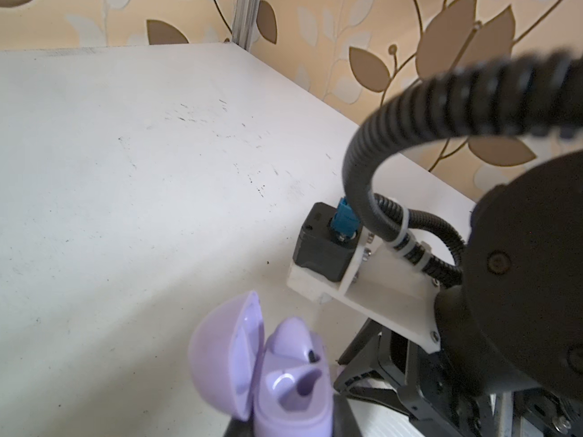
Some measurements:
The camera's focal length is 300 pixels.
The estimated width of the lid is 1.9 centimetres.
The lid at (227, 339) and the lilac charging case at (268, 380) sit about 1.5 centimetres from each other.
